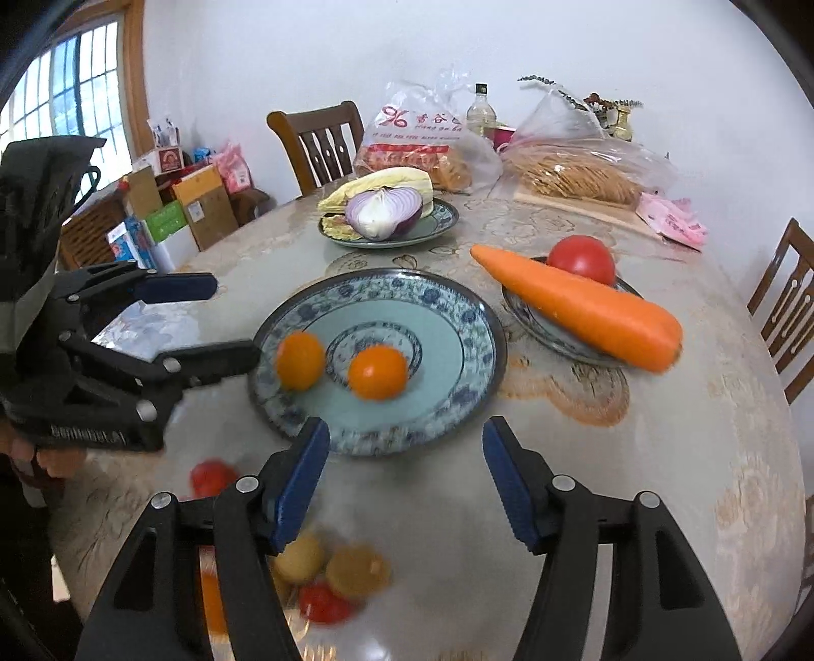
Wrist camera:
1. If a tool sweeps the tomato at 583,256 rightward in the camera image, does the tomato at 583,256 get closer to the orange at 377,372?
no
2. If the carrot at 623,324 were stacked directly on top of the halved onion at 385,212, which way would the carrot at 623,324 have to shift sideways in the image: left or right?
left
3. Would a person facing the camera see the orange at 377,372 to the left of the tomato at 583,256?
no
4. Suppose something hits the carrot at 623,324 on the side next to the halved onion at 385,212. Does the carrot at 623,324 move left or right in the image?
right
